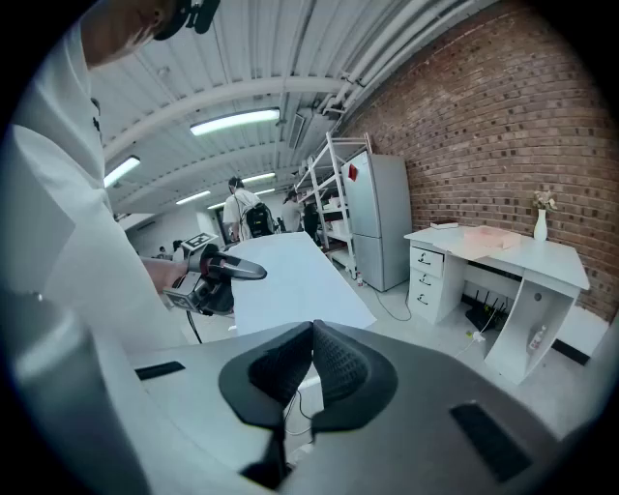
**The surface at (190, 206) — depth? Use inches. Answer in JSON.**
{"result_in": 185.0}

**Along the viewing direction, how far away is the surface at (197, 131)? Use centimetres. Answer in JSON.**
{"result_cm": 169.6}

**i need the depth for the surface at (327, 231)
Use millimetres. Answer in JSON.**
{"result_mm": 3045}

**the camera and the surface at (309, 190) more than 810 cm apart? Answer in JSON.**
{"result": false}

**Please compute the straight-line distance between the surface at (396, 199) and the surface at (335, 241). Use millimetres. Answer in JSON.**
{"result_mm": 1760}

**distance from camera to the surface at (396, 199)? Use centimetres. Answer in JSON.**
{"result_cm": 159.1}

